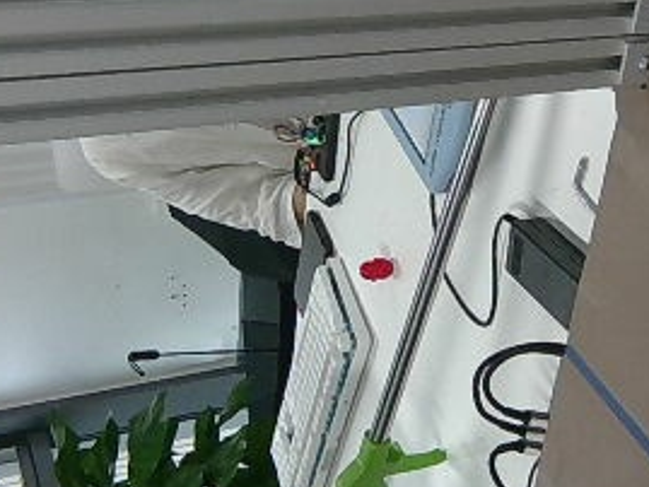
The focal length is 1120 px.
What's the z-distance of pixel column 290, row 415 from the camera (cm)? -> Approximately 153 centimeters
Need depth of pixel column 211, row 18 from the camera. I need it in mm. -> Approximately 490 millimeters
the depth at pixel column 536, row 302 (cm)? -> Approximately 91 centimeters
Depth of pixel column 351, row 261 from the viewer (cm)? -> Approximately 131 centimeters
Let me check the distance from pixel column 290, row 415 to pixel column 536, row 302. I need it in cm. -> Approximately 68 centimeters
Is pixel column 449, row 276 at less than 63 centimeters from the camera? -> No
